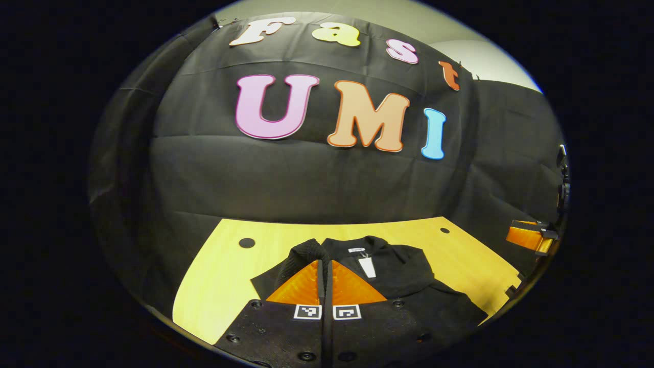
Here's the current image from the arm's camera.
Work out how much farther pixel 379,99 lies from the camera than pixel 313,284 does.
433 millimetres.
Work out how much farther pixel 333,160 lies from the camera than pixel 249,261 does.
228 millimetres.
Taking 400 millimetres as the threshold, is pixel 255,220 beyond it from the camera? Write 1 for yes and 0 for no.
1
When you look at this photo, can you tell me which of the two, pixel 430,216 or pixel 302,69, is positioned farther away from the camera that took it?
Pixel 430,216.
